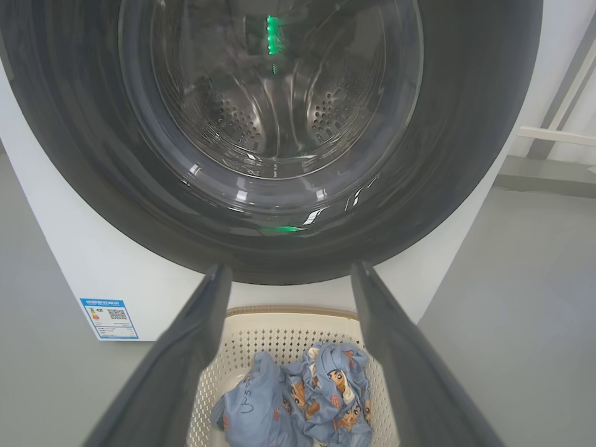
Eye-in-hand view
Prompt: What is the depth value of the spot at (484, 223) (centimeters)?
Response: ~101.8cm

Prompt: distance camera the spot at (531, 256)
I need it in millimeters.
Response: ~893mm

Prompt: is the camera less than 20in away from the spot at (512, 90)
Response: yep

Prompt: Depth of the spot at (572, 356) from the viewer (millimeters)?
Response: ~612mm

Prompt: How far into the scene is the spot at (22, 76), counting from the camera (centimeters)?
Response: ~25.5cm

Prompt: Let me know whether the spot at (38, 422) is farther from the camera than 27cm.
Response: yep

